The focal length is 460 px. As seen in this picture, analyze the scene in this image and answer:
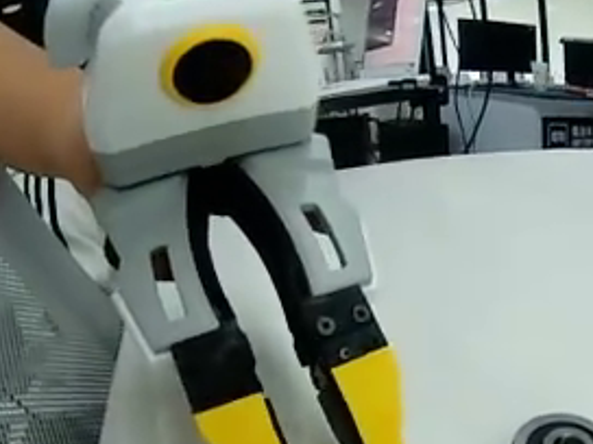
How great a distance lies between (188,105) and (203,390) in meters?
0.082

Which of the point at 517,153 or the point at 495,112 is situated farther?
the point at 495,112

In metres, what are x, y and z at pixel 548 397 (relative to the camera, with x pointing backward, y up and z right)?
(-0.173, -0.072, 0.113)

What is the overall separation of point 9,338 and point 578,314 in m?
0.320

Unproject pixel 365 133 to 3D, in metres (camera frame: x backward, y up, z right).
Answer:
(-3.043, 0.602, 0.445)

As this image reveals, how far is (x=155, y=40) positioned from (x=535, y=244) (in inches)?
12.58

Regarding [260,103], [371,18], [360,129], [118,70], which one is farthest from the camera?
[360,129]

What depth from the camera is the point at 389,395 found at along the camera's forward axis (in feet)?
0.410

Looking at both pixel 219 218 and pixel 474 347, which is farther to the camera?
pixel 219 218

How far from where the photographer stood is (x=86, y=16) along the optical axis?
12.3cm

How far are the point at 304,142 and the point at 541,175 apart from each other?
1.576 ft

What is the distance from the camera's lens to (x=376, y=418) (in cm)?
12.1

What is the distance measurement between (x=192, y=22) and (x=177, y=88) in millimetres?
20

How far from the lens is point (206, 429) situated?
0.114 m

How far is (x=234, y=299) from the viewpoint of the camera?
312 mm

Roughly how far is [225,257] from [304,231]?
250mm

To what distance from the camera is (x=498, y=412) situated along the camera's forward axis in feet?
0.559

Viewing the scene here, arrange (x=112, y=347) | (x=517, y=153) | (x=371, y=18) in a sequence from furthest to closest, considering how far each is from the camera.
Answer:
(x=371, y=18), (x=517, y=153), (x=112, y=347)

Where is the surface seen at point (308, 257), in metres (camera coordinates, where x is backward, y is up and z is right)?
(-0.145, -0.011, 0.004)

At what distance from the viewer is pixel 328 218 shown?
0.154 meters

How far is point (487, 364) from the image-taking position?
0.203 meters

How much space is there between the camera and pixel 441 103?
0.788 m
